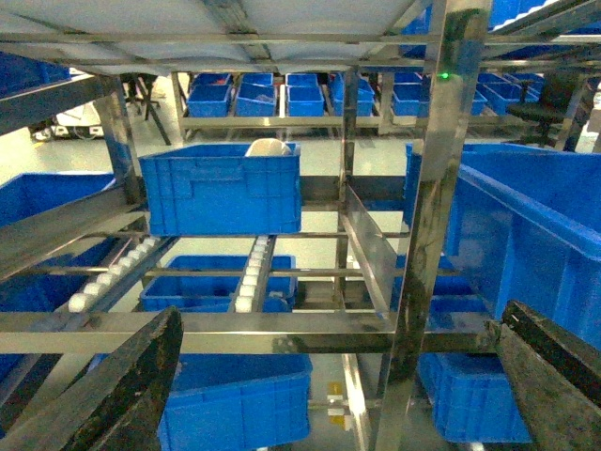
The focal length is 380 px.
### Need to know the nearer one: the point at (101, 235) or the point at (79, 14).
The point at (79, 14).

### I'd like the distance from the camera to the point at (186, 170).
~29.0 inches.

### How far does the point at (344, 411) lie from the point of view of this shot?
~43.8 inches.

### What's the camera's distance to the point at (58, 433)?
~2.4 inches.

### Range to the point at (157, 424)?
~3.4 inches.

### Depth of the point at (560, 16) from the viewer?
~18.9 inches.

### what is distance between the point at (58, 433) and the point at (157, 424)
~1.1 inches.

